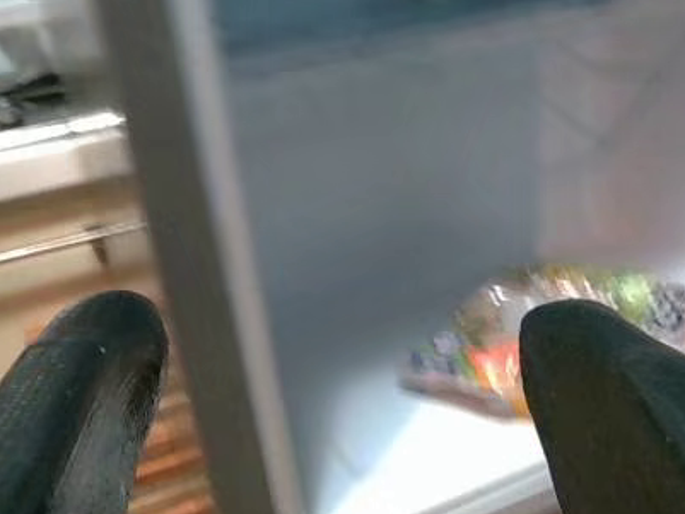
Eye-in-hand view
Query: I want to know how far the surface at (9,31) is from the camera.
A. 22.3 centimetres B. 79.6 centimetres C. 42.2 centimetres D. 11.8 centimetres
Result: B. 79.6 centimetres
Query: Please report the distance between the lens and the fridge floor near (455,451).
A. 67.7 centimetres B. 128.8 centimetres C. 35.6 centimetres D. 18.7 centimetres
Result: C. 35.6 centimetres
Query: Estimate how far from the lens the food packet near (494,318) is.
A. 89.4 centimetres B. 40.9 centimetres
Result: B. 40.9 centimetres
